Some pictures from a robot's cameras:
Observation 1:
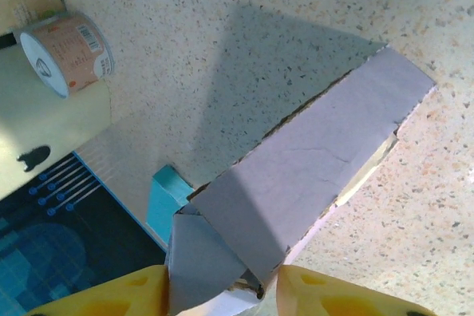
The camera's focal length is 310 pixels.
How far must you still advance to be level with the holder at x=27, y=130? 26.2 centimeters forward.
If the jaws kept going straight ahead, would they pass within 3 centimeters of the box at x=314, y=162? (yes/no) No.
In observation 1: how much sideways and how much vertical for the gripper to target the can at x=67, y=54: Jog 15.7 centimeters to the left and 3.4 centimeters up.
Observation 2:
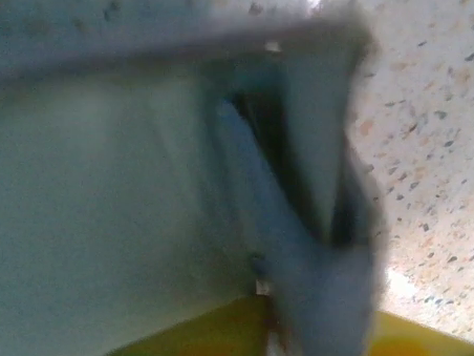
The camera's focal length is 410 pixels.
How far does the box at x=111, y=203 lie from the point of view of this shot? It's 7.1 centimeters away.
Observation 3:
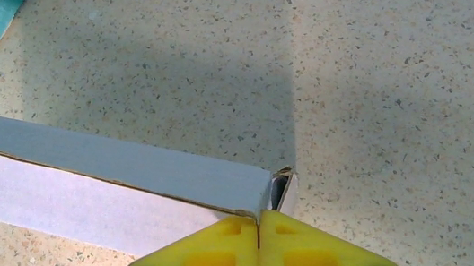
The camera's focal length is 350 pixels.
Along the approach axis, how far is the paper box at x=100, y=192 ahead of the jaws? Roughly 0.7 centimeters ahead of the tips.
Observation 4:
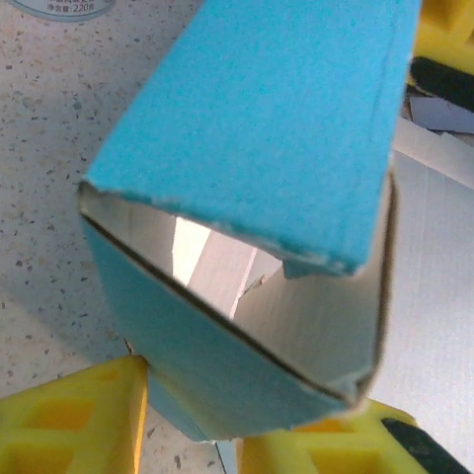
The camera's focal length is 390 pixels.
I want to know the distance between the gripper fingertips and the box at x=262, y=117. Estimated at 7.1 centimeters.
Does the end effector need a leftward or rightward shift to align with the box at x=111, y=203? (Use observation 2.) Hmm, left.
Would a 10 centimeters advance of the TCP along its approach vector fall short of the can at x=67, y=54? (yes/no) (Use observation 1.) Yes.
